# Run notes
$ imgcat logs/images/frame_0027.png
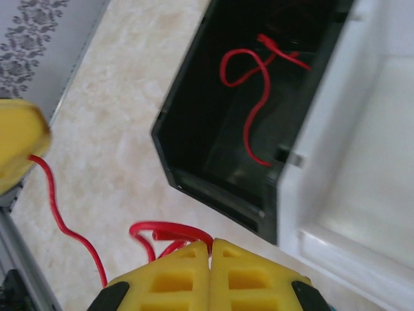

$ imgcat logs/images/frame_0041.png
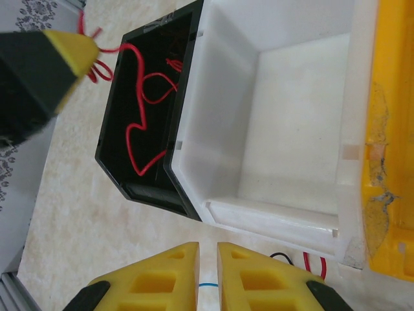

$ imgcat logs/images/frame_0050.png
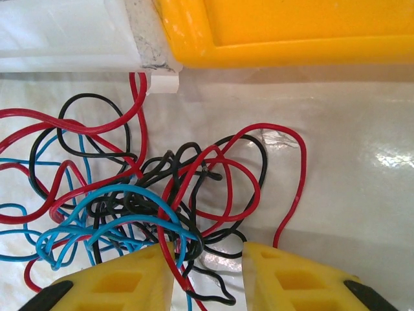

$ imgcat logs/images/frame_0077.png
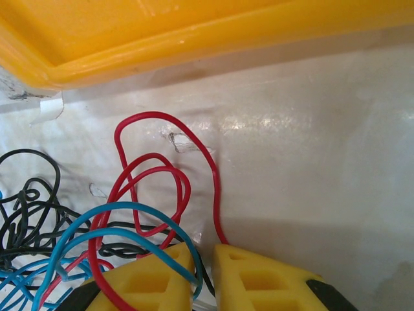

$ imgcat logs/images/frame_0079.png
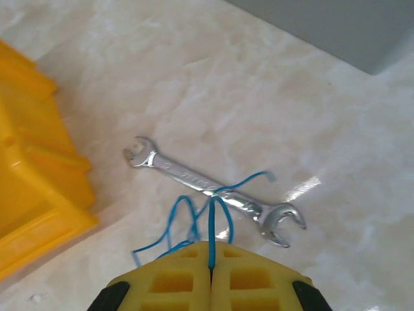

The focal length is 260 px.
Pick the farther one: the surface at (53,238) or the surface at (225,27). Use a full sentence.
Between the surface at (53,238) and the surface at (225,27), the greater distance from the camera belongs to the surface at (225,27).
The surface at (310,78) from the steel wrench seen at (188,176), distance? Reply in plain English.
Straight-line distance, the surface at (310,78) to the steel wrench seen at (188,176): 12 centimetres.
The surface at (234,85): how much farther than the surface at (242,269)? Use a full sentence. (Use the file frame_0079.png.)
Subtracting the depth of the surface at (242,269) from that of the surface at (234,85) gives 14 centimetres.
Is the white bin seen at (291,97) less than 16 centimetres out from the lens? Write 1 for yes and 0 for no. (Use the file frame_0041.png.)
0
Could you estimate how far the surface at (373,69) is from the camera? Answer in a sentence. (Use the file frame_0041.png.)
The camera's distance to the surface at (373,69) comes out to 11 centimetres.
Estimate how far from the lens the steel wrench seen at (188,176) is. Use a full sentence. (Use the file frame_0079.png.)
The steel wrench seen at (188,176) sits 20 centimetres from the camera.
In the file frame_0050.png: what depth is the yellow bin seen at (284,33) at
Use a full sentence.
The distance between the lens and the yellow bin seen at (284,33) is 7 centimetres.
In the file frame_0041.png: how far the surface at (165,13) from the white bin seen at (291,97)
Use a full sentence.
The Euclidean distance from the surface at (165,13) to the white bin seen at (291,97) measures 27 centimetres.
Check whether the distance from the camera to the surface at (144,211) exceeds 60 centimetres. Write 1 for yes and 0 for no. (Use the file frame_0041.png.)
0
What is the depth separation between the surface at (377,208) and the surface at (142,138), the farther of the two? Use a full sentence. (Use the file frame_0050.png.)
The extra depth of the surface at (142,138) over the surface at (377,208) is 4 centimetres.
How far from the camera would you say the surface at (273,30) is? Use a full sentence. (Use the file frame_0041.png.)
The camera is separated from the surface at (273,30) by 22 centimetres.
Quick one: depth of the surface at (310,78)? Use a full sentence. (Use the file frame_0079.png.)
The surface at (310,78) has a depth from the camera of 20 centimetres.
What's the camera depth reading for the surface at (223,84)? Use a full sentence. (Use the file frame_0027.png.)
The distance between the lens and the surface at (223,84) is 25 centimetres.
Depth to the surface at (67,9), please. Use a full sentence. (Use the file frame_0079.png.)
The camera sees the surface at (67,9) at a depth of 26 centimetres.
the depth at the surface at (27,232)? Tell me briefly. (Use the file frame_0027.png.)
The scene depth at the surface at (27,232) is 45 centimetres.
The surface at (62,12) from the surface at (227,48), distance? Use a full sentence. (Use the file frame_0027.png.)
The direct distance between the surface at (62,12) and the surface at (227,48) works out to 51 centimetres.
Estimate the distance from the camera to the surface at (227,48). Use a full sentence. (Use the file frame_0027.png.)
Along the camera's viewing axis, the surface at (227,48) is 24 centimetres out.
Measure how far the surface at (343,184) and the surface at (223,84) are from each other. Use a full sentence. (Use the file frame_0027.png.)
A straight line from the surface at (343,184) to the surface at (223,84) would be 14 centimetres long.
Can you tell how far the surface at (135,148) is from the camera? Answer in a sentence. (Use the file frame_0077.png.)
The camera's distance to the surface at (135,148) comes out to 10 centimetres.
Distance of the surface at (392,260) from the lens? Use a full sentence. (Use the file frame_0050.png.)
From where the picture was taken, the surface at (392,260) is about 9 centimetres away.
